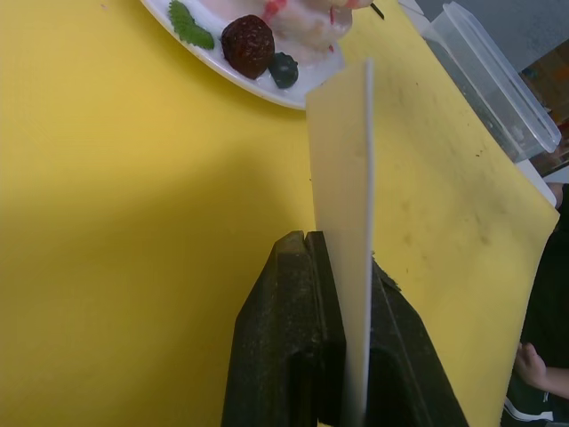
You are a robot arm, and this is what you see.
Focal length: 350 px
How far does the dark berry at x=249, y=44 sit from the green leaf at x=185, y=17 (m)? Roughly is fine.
0.02
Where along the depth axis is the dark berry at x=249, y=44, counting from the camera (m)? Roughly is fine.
0.12
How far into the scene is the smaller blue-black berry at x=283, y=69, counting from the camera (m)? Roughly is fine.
0.13
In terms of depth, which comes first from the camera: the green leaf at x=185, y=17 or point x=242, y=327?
point x=242, y=327
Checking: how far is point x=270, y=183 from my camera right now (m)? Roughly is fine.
0.12
